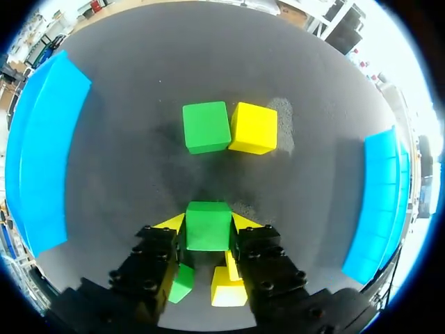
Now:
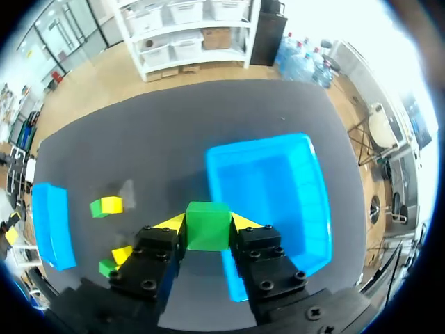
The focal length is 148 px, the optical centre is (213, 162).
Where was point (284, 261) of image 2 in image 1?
on the gripper
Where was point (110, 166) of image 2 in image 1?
[236, 54]
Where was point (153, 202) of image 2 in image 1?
[323, 147]
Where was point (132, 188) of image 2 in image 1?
[291, 109]
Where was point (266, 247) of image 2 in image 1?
on the gripper
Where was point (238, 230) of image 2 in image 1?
on the gripper
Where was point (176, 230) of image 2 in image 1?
on the gripper
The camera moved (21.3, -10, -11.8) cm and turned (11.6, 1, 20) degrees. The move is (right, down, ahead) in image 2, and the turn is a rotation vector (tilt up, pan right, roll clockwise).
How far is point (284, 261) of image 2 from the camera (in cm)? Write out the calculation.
In image 1: it moves with the camera, so can't triangulate
Estimated depth ≈ 5.6 cm
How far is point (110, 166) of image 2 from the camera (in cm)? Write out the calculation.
In image 1: (236, 54)
Lens distortion: too large to triangulate
Estimated depth ≈ 26.6 cm
